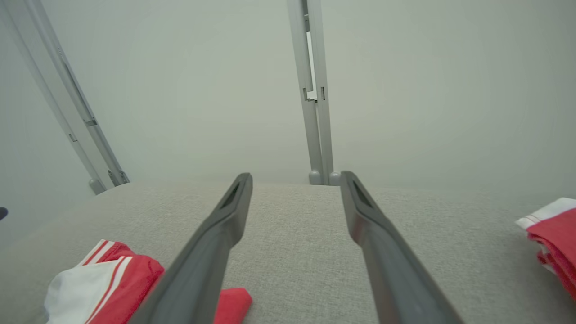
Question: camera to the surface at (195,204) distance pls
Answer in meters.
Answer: 0.408 meters

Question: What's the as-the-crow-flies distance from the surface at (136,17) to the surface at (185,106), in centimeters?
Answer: 31.4 centimeters

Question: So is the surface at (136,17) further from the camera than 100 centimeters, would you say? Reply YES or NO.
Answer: NO

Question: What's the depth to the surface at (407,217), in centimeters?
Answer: 29.4 centimeters

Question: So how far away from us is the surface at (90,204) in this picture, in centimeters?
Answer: 50.3 centimeters

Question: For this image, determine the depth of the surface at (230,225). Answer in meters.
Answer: 0.083 meters

